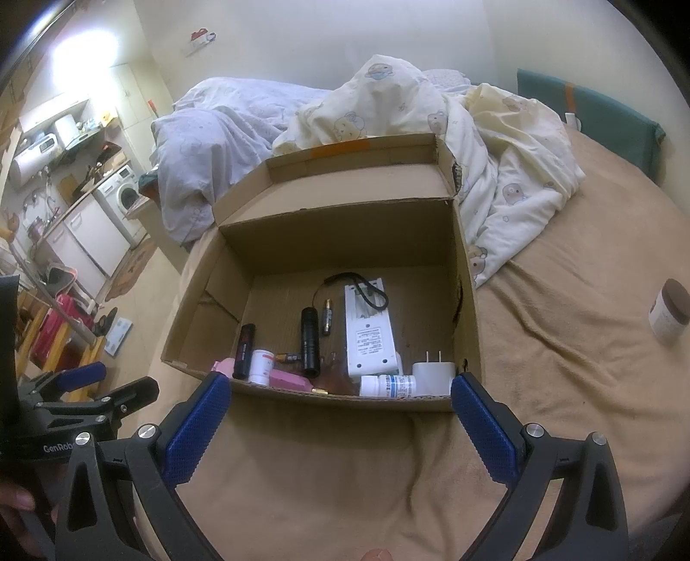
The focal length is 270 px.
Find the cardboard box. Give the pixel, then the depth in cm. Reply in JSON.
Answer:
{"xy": [345, 242], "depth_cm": 30.2}

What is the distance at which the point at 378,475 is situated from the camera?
193 mm

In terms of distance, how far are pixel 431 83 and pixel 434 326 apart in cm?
45.3

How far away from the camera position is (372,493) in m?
0.183

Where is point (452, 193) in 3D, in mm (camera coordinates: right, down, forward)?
(106, -104, 230)

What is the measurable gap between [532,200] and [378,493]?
42.4cm

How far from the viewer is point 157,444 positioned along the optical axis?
5.6 cm

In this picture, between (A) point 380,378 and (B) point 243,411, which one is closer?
(A) point 380,378

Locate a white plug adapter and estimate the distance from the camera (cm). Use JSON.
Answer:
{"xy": [434, 371], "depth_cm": 22.4}

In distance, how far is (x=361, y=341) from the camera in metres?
0.244

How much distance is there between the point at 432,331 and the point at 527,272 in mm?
152

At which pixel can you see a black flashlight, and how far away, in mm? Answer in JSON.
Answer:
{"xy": [309, 341], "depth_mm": 272}

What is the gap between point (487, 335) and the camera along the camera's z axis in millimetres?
253

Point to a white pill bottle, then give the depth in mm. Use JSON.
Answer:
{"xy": [388, 385], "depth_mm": 206}

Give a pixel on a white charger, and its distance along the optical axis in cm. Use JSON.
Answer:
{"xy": [369, 332], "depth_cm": 24.9}

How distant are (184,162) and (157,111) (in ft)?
5.415

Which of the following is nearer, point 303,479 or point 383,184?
point 303,479

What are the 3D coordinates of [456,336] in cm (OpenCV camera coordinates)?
(11.0, 3.7, 24.1)

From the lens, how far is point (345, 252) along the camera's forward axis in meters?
0.317

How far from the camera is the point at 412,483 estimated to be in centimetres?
18.1

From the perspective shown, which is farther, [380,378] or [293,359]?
[293,359]

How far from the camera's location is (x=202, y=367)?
0.883 ft

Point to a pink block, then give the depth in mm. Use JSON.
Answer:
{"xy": [290, 379], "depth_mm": 252}
